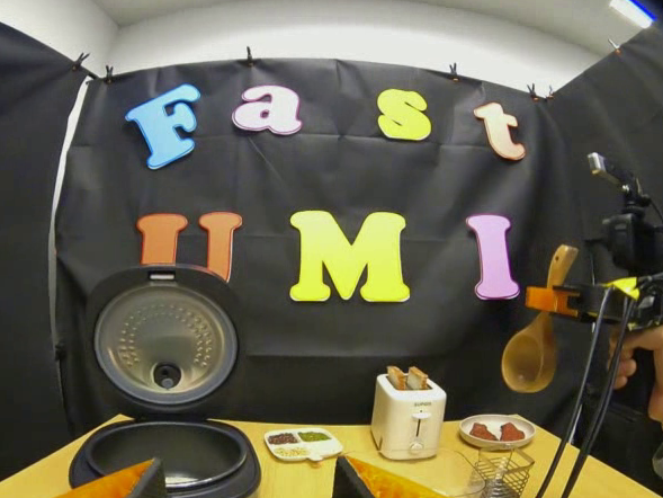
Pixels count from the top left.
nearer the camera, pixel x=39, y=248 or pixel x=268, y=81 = pixel x=39, y=248
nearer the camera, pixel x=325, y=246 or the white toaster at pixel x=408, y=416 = white toaster at pixel x=408, y=416
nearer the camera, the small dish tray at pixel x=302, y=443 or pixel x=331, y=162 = small dish tray at pixel x=302, y=443
